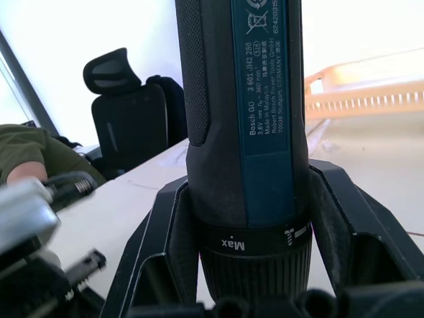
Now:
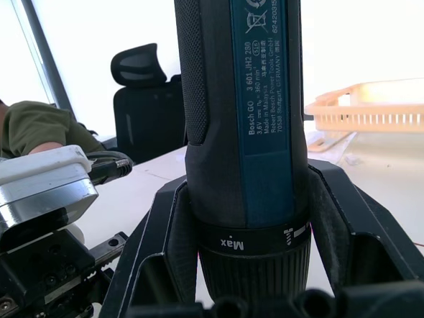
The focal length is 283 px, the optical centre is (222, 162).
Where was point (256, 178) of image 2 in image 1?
moved
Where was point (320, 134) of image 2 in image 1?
hidden
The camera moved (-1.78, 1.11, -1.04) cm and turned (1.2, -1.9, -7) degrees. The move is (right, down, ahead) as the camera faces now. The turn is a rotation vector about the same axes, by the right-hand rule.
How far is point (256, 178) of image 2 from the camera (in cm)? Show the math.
Same point in image 1: it moved, so can't triangulate
Depth ≈ 7.3 cm
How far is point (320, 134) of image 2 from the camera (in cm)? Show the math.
Same point in image 1: hidden, so can't triangulate
Depth ≈ 50.1 cm
